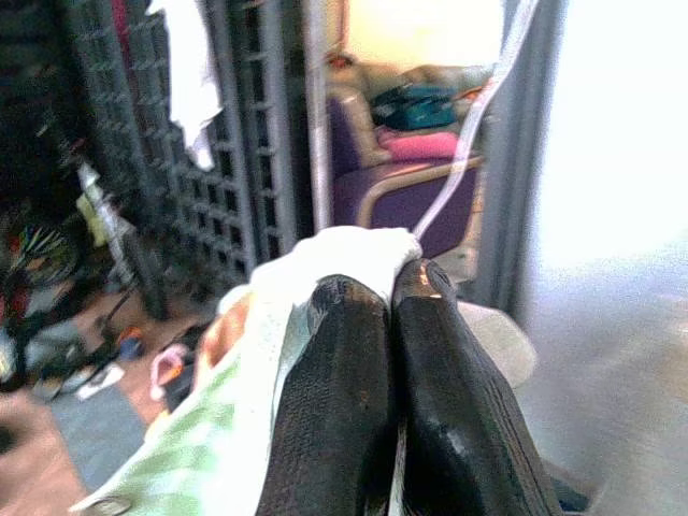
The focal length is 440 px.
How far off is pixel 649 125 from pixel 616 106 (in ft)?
0.183

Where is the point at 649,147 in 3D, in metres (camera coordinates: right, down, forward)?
(0.467, -0.160, 0.667)

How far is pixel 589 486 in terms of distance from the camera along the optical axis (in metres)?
0.894

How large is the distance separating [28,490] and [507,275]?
1.191 meters

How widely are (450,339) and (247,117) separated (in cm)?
133.2

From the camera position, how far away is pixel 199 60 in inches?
49.52

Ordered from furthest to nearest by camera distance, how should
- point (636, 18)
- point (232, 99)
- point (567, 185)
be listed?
point (232, 99) > point (567, 185) > point (636, 18)

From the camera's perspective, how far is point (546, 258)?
2.725 ft

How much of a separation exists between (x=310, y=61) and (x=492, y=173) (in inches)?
26.66

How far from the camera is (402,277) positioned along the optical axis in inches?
3.54

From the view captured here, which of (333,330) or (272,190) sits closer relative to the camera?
(333,330)

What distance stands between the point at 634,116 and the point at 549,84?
0.139m

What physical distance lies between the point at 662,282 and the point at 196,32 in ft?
4.129

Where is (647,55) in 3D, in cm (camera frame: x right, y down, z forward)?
(44.0, -28.7, 63.5)

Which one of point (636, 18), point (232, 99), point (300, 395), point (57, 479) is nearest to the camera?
point (300, 395)

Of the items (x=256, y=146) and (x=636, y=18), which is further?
(x=256, y=146)

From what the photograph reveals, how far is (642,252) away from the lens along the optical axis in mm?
712

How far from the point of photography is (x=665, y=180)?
0.664m

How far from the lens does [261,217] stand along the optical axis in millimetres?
1418

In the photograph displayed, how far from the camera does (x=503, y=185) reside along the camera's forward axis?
790 millimetres

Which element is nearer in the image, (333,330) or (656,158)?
(333,330)

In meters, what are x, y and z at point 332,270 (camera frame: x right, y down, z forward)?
(-0.003, 0.004, 0.095)

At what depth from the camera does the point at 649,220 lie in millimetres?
693
